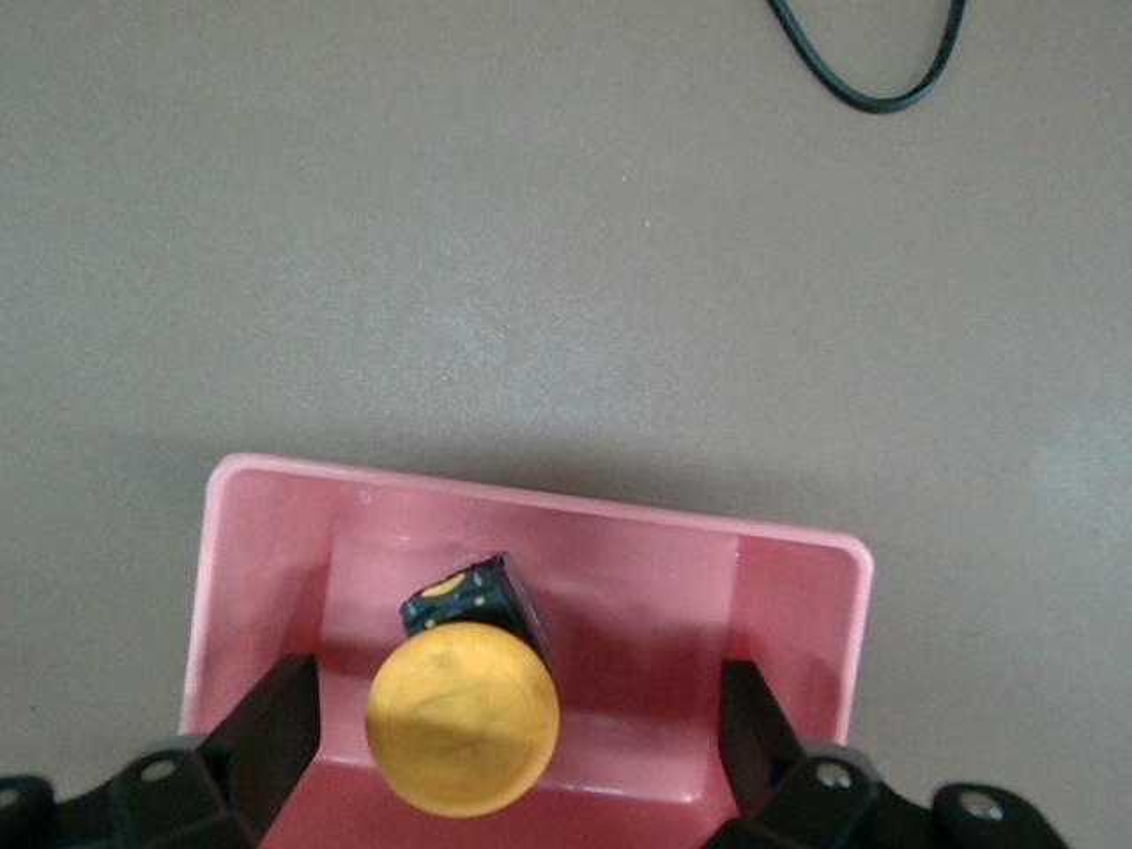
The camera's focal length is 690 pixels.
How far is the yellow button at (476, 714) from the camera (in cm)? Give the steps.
True span ≈ 3.8 cm
Edge pixels: (372, 749), (553, 689)
Span in the image = √((553 − 372)² + (749 − 689)²) = 191 px
Depth = focal length × true span ÷ span in the image = 690 × 3.8 ÷ 191 = 13.7 cm
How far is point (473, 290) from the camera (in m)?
0.215
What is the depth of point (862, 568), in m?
0.151
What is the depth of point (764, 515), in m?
0.220
